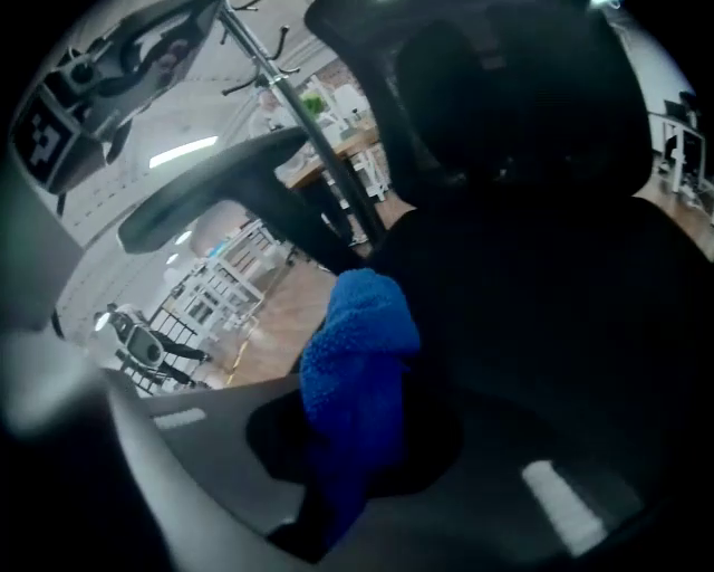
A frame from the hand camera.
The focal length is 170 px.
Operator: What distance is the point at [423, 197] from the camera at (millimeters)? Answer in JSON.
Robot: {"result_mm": 310}
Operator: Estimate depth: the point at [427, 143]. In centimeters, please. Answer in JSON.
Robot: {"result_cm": 21.5}
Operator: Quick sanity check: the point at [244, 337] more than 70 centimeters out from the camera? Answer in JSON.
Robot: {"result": true}
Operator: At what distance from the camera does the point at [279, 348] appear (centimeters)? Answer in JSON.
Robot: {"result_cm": 109.7}
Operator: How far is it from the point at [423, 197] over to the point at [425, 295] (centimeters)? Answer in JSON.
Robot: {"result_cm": 24.3}
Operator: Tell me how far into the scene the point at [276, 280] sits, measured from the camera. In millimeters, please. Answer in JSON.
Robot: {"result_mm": 2023}
